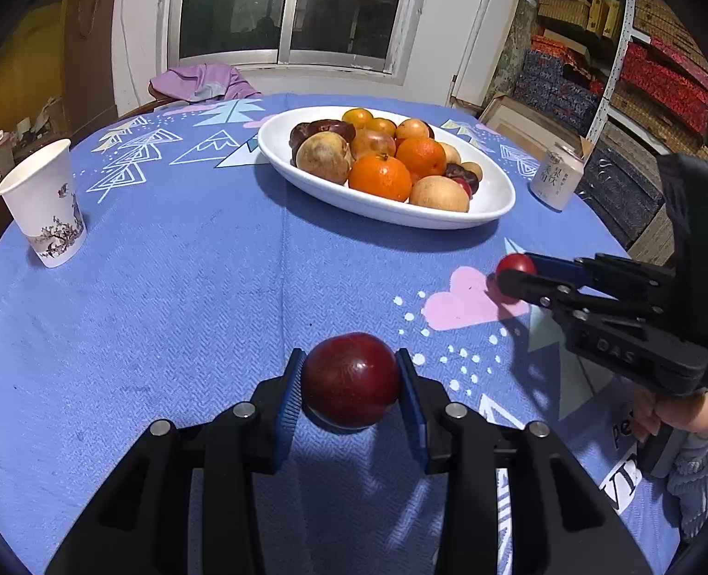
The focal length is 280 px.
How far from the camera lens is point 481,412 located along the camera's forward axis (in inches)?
5.01

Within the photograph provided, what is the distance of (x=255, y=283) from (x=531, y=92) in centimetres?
173.0

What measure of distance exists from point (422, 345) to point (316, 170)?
0.433ft

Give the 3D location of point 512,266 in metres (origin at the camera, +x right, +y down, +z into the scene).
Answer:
(0.107, -0.014, 0.170)

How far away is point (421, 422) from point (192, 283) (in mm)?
142

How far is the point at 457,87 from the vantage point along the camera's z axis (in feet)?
3.853

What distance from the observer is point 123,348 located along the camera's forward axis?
111 mm

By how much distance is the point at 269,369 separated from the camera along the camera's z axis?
125 mm

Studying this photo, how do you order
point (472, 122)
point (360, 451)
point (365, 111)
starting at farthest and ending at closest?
point (472, 122)
point (365, 111)
point (360, 451)

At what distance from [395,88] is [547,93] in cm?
82.8

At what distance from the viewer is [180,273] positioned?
151 millimetres

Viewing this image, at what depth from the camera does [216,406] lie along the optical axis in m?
0.108

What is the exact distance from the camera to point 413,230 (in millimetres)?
215

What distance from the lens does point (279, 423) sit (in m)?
0.074

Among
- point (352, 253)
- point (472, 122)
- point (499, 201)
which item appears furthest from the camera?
point (472, 122)

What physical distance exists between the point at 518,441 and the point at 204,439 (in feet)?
0.303

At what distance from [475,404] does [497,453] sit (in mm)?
73

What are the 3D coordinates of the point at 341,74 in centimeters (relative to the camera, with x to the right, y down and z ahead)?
(-5.4, -100.4, 106.4)

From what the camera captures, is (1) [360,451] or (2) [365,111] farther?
(2) [365,111]

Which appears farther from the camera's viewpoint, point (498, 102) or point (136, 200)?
point (498, 102)

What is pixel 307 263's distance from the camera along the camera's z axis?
0.173 m

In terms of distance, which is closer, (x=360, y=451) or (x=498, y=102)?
(x=360, y=451)

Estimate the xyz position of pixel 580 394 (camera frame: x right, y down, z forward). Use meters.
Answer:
(0.158, 0.074, 0.140)
